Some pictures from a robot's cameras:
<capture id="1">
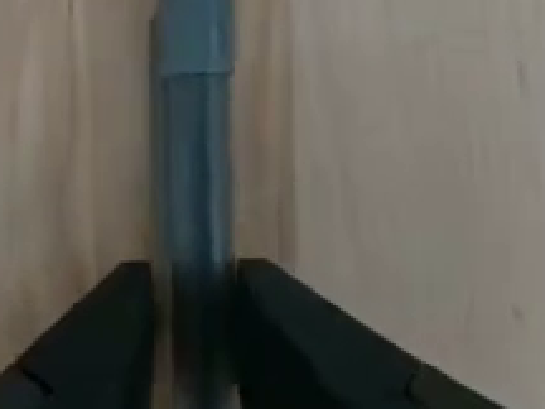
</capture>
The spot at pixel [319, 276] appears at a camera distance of 0.107 m.
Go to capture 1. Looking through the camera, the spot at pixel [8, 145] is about 0.095 m away.
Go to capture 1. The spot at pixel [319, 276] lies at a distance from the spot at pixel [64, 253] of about 0.033 m.
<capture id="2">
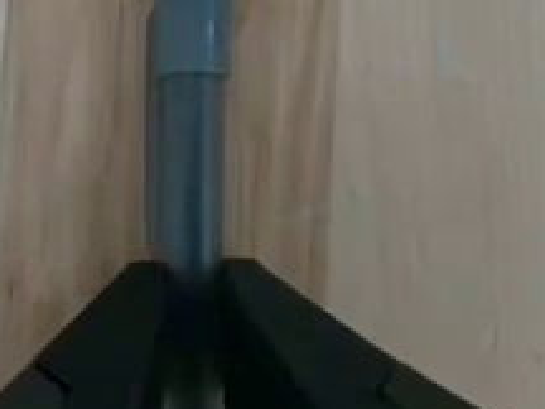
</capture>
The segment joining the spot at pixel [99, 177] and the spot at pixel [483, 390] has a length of 0.056 m.
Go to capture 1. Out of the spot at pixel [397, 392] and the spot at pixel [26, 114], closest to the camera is the spot at pixel [397, 392].
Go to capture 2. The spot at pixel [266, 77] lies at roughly 0.106 m from the camera.
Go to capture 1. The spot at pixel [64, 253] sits 0.095 m from the camera.
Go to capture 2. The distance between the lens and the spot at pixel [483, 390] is 0.113 m.
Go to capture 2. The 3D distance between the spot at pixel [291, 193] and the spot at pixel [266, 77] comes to 0.015 m.
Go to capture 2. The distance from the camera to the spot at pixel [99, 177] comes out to 0.102 m.
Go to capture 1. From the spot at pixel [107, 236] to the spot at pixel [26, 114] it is 0.018 m.
